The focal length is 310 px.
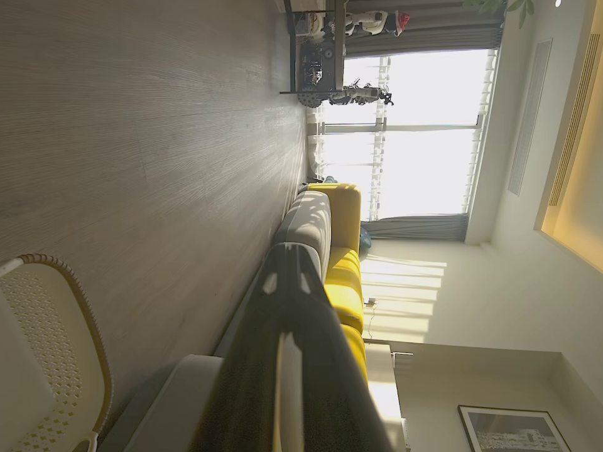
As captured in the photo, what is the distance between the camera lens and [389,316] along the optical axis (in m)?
2.593

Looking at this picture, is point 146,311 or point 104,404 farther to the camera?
point 146,311

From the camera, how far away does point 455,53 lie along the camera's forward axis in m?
3.372

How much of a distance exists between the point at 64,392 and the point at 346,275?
2.244 m

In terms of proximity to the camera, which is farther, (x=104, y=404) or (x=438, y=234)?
(x=438, y=234)

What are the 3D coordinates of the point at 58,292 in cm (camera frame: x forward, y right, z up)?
(39.5, -32.1, -8.8)

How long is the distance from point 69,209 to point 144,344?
39.1 centimetres

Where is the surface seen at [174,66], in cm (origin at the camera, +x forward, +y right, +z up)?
(82.5, -35.3, 44.4)

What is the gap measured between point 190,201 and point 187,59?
1.400ft

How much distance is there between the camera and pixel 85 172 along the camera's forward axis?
552mm

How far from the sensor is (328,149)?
3824 millimetres

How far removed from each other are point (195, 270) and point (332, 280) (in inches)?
62.41

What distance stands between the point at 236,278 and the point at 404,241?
314.9cm

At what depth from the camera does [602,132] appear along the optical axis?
2.565 m

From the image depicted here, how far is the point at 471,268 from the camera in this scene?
3.546 metres

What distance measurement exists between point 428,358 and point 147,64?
2.573m

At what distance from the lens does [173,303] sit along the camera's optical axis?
873 millimetres

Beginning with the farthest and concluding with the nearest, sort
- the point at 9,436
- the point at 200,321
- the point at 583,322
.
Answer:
1. the point at 583,322
2. the point at 200,321
3. the point at 9,436

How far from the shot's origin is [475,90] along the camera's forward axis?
11.652ft

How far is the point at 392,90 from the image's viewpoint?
11.648 ft

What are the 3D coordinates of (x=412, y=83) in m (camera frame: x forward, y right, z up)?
(3.521, 1.288, 1.661)

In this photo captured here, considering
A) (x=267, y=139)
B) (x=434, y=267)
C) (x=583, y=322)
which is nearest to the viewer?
(x=267, y=139)
